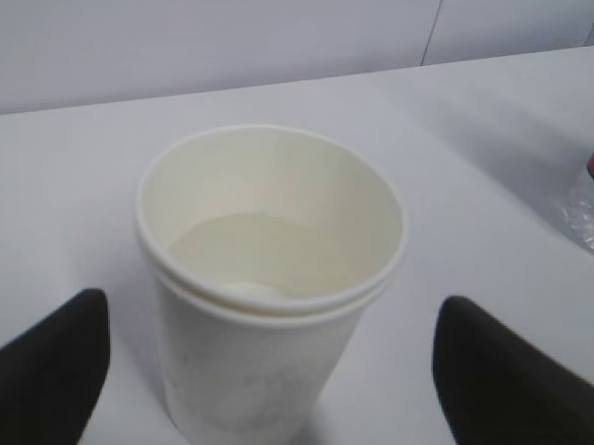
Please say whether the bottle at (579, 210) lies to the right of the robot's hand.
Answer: yes
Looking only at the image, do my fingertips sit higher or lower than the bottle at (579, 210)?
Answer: lower
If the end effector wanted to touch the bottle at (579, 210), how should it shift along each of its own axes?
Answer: 174 mm to the right, 45 mm down and 164 mm forward
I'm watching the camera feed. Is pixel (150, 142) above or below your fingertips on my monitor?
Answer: above
